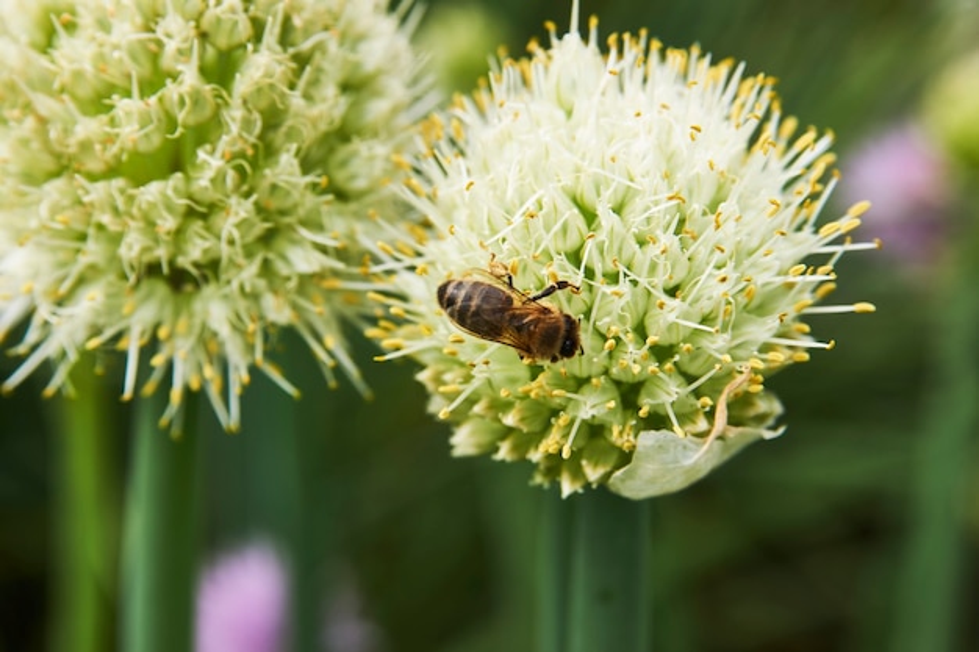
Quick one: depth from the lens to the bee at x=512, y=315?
17.0 centimetres
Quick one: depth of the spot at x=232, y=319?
18.7 centimetres
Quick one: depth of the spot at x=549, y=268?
17.2 centimetres
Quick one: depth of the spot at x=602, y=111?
18.1 centimetres
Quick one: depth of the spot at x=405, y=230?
18.9 centimetres
